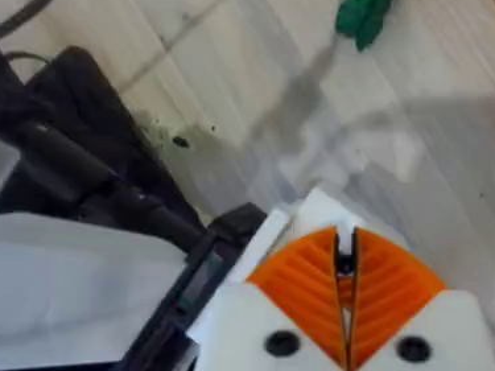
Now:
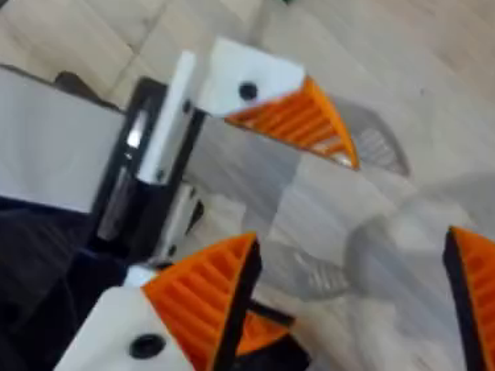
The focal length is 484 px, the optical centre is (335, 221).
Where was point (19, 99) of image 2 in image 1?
[66, 273]
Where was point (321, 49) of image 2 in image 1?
[385, 114]
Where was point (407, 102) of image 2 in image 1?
[462, 200]
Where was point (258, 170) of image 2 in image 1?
hidden
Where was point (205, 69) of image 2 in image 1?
[290, 223]
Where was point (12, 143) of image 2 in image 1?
[46, 319]
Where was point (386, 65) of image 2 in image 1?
[451, 154]
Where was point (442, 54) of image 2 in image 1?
out of view
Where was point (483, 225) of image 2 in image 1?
out of view
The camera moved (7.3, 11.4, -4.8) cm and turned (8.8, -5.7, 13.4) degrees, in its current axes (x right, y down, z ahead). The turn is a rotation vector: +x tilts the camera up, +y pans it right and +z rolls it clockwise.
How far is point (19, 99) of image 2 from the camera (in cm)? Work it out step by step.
Match in image 1: (66, 273)
Lens distortion: small
Corrected for the turn = (66, 273) rotated by (-8.8, 5.7, -13.4) degrees = (144, 401)
Parallax in y = 401 - 99 = 302 px
Pixels from centre = 401 - 221 = 180 px
Depth = (focal length * move down - pixels from centre * move ahead) / parallax = (484 * 11.4 - 180 * (-4.8)) / 302 = (5517.6 - (-864)) / 302 = 6381.6 / 302 = 21.1 cm
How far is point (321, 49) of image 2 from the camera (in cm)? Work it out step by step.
Match in image 1: (385, 114)
Lens distortion: small
Corrected for the turn = (385, 114) rotated by (-8.8, 5.7, -13.4) degrees = (415, 174)
Parallax in y = 174 - 49 = 125 px
Pixels from centre = 174 - 221 = -47 px
Depth = (focal length * move down - pixels from centre * move ahead) / parallax = (484 * 11.4 - (-47) * (-4.8)) / 125 = (5517.6 - 225.6) / 125 = 5292 / 125 = 42.3 cm
